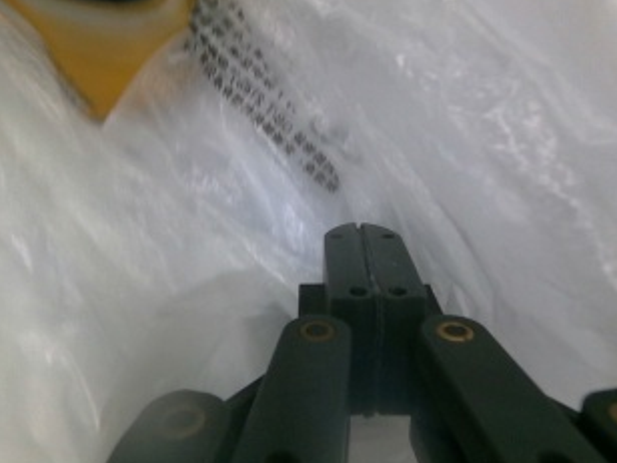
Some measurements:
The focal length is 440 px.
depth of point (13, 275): 4.5 inches
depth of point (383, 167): 5.0 inches
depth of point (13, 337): 4.4 inches
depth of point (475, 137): 4.9 inches
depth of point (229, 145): 5.0 inches
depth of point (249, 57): 4.7 inches
